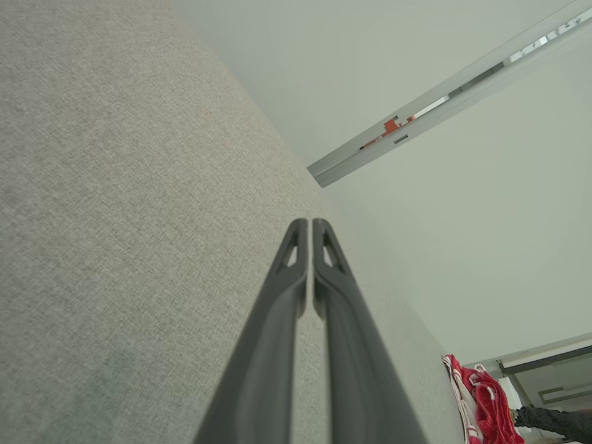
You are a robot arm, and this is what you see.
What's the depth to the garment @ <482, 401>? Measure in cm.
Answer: About 52.2 centimetres.
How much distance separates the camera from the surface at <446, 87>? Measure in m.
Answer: About 0.630 metres.
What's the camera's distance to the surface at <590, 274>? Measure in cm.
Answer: About 84.1 centimetres.
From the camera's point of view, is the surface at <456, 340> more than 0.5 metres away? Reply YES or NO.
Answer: YES.
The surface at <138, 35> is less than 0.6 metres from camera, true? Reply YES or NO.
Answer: YES.
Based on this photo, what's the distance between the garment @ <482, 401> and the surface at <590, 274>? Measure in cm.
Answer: About 64.4 centimetres.
